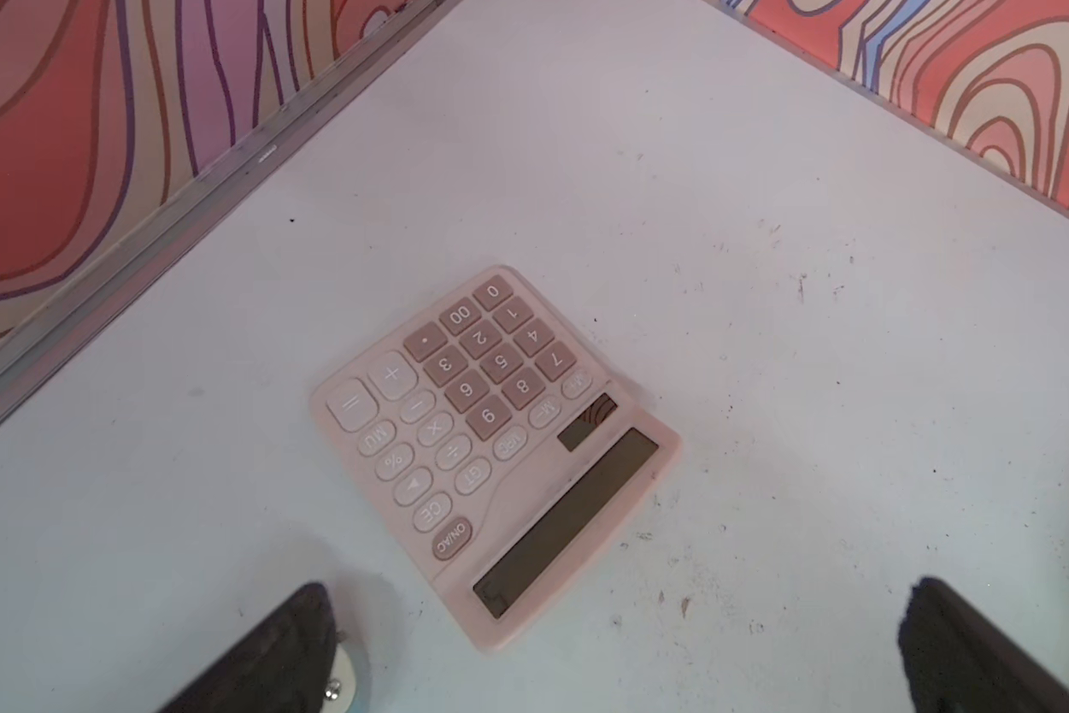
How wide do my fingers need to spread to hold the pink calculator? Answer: 0.120 m
